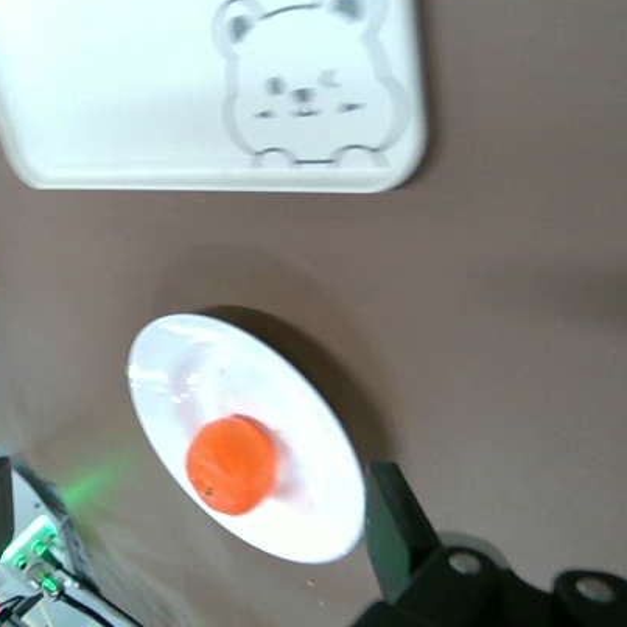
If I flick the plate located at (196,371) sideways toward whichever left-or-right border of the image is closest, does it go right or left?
left
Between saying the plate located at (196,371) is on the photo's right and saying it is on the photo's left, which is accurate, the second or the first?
the second
